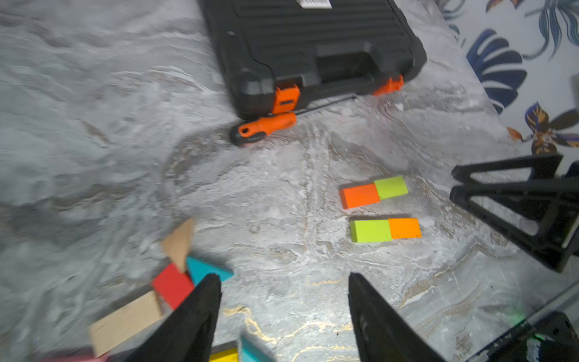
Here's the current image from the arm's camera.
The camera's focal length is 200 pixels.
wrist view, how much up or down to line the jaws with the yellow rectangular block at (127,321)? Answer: 13.6 centimeters down.
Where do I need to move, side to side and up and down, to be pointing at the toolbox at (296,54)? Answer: 1.6 centimeters to the right, 9.6 centimeters up.
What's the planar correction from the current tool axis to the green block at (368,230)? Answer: 12.5 centimeters to the right, 12.3 centimeters down.
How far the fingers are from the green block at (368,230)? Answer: Around 24.5 centimeters.
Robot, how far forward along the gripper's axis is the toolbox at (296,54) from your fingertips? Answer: Around 26.4 centimeters.
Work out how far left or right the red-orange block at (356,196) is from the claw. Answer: 11.1 centimeters to the right.
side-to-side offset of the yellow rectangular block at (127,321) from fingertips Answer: 16.3 centimeters to the left.
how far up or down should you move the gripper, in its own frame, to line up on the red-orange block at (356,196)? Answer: 8.7 centimeters down.
